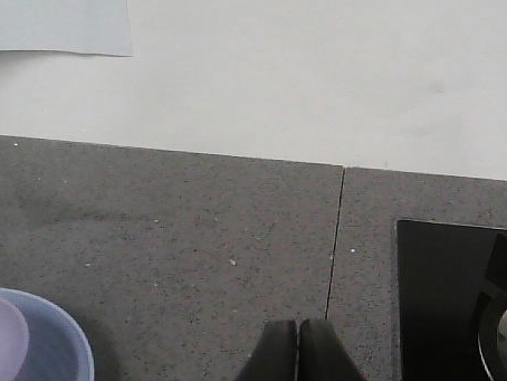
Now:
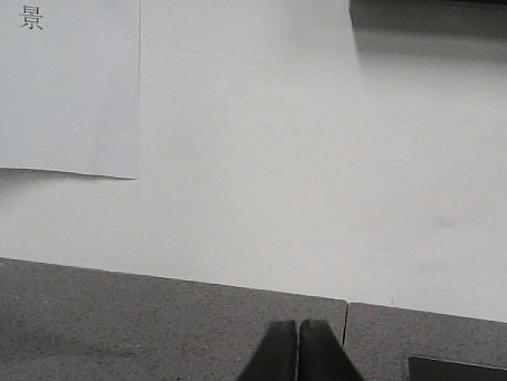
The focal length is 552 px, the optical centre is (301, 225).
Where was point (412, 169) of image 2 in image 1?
[405, 36]
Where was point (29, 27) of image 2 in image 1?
out of view
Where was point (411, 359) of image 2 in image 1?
[400, 222]
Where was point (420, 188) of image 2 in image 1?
[413, 55]
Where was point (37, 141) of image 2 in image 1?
[27, 21]
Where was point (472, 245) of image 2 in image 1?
[463, 109]
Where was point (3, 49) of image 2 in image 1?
out of view
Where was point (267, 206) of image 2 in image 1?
[263, 78]
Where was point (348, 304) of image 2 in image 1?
[345, 169]
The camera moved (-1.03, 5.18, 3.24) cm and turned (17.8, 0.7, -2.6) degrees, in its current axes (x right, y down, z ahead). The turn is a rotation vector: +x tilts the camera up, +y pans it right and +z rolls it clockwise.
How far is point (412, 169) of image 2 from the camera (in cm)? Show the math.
Match in image 1: (405, 36)
Lens distortion: small
Without the rotation = (405, 36) rotated by (-17.8, -0.7, 2.6) degrees = (397, 219)
Parallax in y = 219 - 169 = 50 px
Pixels from centre = 219 - 225 = -6 px
Depth = (focal length × move down - pixels from centre × move ahead) / parallax = (552 × 5.18 - (-6) × 3.24) / 50 = (2859.36 - (-19.44)) / 50 = 2878.8 / 50 = 57.6 cm
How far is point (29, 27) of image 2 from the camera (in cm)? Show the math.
Match in image 1: out of view, so can't triangulate
Depth ≈ 57.7 cm
